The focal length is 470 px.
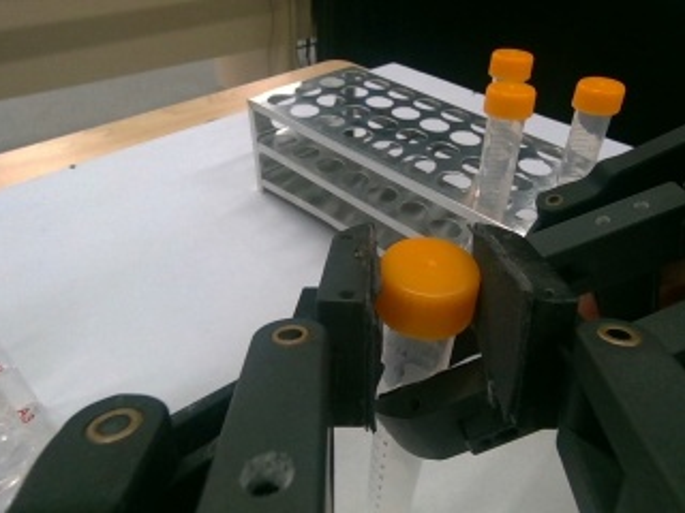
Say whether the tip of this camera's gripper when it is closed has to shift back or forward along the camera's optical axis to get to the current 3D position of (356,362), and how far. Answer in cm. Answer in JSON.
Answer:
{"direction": "back", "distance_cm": 3.1}

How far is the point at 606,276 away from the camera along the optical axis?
0.12m

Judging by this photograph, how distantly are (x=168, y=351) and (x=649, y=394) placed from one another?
231 mm

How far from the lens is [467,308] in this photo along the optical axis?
95mm

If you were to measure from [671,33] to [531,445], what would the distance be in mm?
862

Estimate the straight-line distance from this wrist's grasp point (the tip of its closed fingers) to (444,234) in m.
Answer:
0.14

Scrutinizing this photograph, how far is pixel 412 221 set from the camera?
25.9 cm

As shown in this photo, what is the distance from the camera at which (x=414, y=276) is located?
3.82 inches

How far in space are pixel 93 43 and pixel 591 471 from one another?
1609 millimetres

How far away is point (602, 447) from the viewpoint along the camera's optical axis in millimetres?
67

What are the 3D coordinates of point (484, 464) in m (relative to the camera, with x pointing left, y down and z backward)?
(-0.063, 0.092, -0.199)

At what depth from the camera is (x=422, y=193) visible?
0.782 ft

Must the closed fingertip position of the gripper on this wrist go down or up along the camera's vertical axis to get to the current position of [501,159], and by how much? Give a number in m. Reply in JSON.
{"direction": "up", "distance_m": 0.047}

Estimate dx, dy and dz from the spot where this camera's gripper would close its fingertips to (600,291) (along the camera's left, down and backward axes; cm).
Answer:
(-5.6, 0.8, -1.7)

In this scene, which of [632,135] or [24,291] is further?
[632,135]

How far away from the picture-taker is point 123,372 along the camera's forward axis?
0.772 feet

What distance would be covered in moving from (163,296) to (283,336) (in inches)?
8.72

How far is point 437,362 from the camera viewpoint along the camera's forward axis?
10.2cm

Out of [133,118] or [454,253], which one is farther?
[133,118]

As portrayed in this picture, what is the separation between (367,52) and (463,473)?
1.40 meters

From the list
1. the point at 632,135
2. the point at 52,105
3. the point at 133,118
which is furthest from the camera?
the point at 52,105

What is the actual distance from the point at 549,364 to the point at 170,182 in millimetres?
343

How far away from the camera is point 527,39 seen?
3.179 feet

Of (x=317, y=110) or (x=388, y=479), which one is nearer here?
(x=388, y=479)

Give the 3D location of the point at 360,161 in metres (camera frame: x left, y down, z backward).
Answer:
(-0.011, -0.054, -0.262)

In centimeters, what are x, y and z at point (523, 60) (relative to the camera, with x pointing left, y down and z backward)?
(-9.1, -9.8, -22.6)

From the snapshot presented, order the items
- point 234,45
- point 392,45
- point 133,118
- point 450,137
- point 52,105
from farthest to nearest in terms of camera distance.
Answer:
1. point 52,105
2. point 234,45
3. point 392,45
4. point 133,118
5. point 450,137
